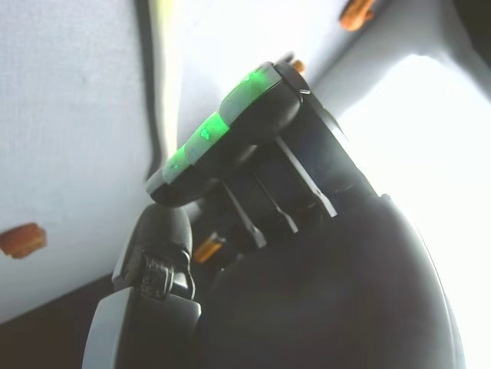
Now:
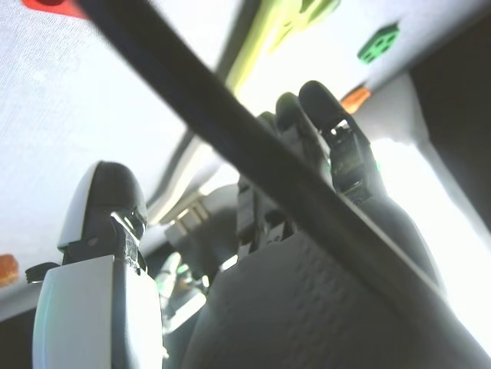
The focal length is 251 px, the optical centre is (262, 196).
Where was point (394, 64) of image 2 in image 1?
out of view
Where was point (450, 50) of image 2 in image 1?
out of view
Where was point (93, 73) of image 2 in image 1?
out of view
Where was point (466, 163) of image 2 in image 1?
out of view
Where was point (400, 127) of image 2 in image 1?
[426, 33]
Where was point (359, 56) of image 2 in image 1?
out of view
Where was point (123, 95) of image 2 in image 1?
[36, 31]
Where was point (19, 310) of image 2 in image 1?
[83, 281]
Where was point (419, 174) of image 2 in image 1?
[459, 89]
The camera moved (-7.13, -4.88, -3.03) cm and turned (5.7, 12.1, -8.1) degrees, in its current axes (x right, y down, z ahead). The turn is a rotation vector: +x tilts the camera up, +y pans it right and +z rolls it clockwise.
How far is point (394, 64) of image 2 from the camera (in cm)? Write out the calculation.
In image 1: out of view, so can't triangulate
Depth by eye ≈ 42.4 cm
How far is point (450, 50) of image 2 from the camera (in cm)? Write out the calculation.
In image 1: out of view, so can't triangulate
Depth by eye ≈ 47.2 cm
